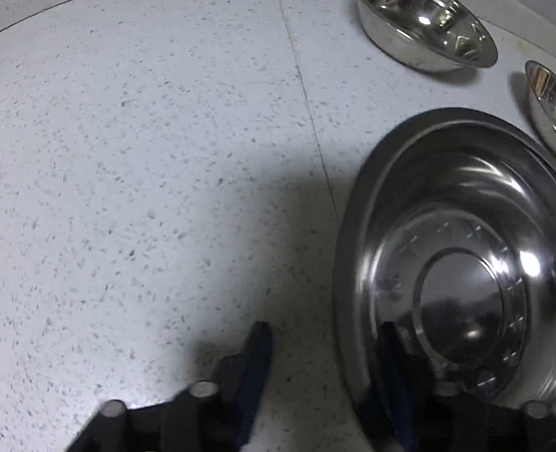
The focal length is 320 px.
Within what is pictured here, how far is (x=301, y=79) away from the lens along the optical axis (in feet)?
0.56

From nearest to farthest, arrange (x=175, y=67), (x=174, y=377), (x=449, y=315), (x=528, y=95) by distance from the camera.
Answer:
(x=174, y=377) → (x=449, y=315) → (x=175, y=67) → (x=528, y=95)

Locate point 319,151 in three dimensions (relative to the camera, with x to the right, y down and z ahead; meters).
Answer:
(0.020, -0.038, 0.155)

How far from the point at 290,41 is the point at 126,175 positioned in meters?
0.13

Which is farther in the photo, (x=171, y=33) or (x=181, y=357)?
(x=171, y=33)

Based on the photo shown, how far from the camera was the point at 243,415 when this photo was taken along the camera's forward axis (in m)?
0.07

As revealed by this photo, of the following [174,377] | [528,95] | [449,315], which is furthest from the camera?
[528,95]

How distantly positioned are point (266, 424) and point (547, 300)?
16.7cm

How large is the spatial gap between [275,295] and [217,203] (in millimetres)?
47

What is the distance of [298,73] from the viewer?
17.1 cm

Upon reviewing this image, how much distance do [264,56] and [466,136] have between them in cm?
12.4

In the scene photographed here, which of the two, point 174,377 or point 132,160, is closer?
point 174,377

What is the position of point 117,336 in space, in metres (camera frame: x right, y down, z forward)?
(-0.069, 0.044, 0.114)

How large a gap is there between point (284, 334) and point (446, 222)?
0.322 feet

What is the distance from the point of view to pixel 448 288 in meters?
0.14

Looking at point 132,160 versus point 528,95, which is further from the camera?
point 528,95

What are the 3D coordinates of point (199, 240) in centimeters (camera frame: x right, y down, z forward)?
(-3.4, 0.6, 13.2)

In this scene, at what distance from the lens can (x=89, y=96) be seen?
0.482ft

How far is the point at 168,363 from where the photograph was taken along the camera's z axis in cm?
11.4

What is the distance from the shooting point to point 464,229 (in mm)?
146

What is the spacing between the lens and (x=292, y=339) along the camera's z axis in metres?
0.12

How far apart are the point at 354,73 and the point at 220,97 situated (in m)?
0.09

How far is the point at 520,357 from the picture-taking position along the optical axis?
0.406 feet
